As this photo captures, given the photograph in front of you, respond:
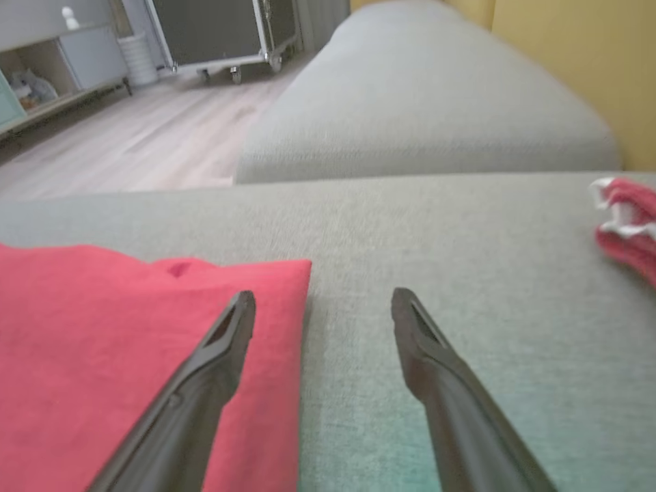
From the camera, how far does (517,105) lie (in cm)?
48.6

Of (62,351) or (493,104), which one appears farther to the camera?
(493,104)

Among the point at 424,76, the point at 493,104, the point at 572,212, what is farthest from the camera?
the point at 424,76

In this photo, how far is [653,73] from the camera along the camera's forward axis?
0.432 m

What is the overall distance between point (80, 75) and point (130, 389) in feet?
9.319

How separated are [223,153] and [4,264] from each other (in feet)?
4.545

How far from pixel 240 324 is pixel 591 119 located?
566 millimetres

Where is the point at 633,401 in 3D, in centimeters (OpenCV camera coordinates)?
(12.0, 6.1, 12.6)

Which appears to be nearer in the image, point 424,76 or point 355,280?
point 355,280

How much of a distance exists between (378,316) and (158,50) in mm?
3962

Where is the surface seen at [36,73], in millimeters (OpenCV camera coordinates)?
(-1903, -1132, 2151)

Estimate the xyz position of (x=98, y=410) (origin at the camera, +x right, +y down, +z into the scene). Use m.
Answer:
(-0.084, 0.060, 0.114)

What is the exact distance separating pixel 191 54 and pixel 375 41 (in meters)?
1.931

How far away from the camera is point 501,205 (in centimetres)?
25.4

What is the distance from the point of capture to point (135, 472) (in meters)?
0.052

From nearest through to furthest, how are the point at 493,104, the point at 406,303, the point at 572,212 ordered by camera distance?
1. the point at 406,303
2. the point at 572,212
3. the point at 493,104

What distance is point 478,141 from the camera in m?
0.451

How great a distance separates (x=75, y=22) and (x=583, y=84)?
313.0 cm

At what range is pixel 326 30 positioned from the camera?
10.392 ft

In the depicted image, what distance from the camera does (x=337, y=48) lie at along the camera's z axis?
974mm

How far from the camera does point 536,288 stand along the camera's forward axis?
178 mm

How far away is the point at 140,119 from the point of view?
2.062 m

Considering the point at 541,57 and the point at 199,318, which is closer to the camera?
the point at 199,318
